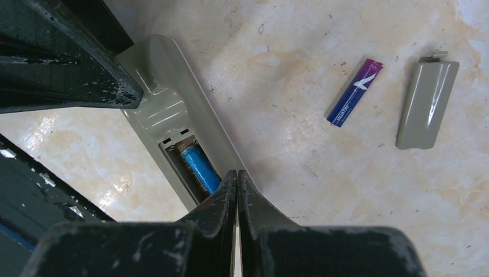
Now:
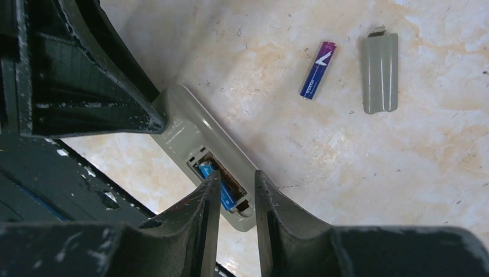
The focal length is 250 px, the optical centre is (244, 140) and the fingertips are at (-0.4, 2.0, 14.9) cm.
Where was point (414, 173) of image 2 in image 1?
[432, 215]
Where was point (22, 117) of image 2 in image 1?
out of view
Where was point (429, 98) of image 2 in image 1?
[469, 139]
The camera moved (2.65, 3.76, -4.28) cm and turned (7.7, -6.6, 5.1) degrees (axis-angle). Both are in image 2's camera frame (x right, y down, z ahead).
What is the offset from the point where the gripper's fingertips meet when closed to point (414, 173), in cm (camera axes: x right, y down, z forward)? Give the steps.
Match in image 1: (432, 215)
Lens distortion: small
Without the rotation = (432, 215) rotated by (-7.7, 6.6, -5.1) degrees = (502, 242)
Disparity in x = 502 - 414 = 88 px
Pixels from centre = 502 - 244 = 258 px
Depth = (focal length × move right - pixels from centre × move ahead) / disparity = (250 × 2.65 - 258 × (-4.28)) / 88 = (662.5 - (-1104.24)) / 88 = 1766.74 / 88 = 20.1 cm
Right of the camera = (x - centre x) × depth / focal length = (414 - 244) × 20.1 / 250 = 13.7 cm
Down from the camera = (y - centre y) × depth / focal length = (173 - 140) × 20.1 / 250 = 2.7 cm
From the fingertips = (right, down, depth) - fingertips = (13.7, 2.7, 20.1) - (-0.4, 2.0, 14.9) = (14.1, 0.7, 5.2) cm
Between the fingers? no
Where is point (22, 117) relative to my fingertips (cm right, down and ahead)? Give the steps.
Match in image 1: out of view, so can't triangulate
Depth by eye ≈ 13.2 cm
Right of the camera ≈ -11.9 cm
Down from the camera ≈ -1.2 cm
From the fingertips = (right, down, depth) - fingertips = (-11.9, -1.2, 13.2) - (-0.4, 2.0, 14.9) = (-11.5, -3.2, -1.7) cm
Between the fingers? no
